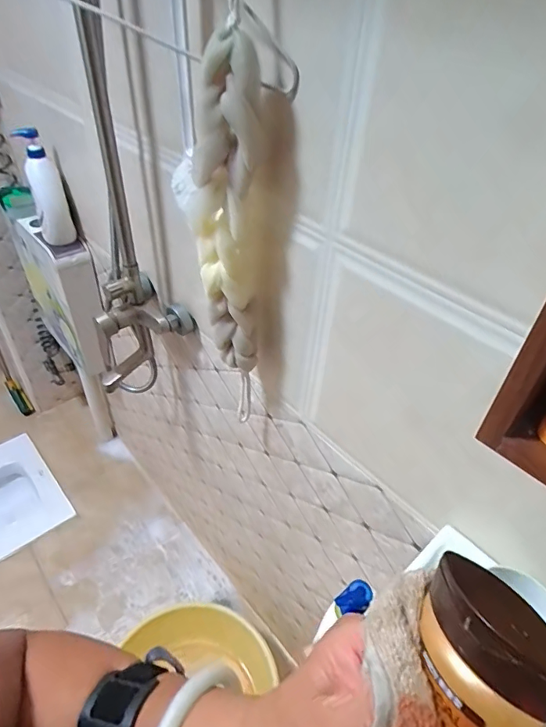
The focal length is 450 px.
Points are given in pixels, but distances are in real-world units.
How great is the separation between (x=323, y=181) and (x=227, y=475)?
757 mm

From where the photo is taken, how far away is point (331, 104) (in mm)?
413

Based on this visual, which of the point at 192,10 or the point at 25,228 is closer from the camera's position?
the point at 192,10

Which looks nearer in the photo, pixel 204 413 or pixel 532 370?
pixel 532 370

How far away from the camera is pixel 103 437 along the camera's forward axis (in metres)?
1.923

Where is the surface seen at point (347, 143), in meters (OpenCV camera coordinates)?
(0.069, -0.204, 0.421)

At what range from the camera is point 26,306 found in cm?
196.0

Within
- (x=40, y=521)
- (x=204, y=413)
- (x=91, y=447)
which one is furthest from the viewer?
(x=91, y=447)

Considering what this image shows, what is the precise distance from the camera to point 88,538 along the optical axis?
5.081 feet

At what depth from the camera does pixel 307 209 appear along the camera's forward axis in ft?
1.584

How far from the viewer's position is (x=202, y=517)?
1289 millimetres

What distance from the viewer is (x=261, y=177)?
515mm

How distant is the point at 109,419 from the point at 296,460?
1.380 meters

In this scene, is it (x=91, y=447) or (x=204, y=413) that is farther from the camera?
(x=91, y=447)

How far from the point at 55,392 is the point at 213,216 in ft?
6.373

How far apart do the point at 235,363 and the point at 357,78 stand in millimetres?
380

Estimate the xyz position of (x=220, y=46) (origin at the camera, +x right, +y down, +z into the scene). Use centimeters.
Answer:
(-4.6, -28.3, 40.5)

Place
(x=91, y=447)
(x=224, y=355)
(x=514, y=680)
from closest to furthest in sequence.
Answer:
(x=514, y=680) < (x=224, y=355) < (x=91, y=447)

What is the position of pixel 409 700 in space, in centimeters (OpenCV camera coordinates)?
(4.4, 10.8, 14.6)

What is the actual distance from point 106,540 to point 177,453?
0.512 metres

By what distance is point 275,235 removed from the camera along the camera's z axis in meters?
0.558

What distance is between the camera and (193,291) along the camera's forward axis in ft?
2.931

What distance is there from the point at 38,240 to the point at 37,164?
0.823 ft
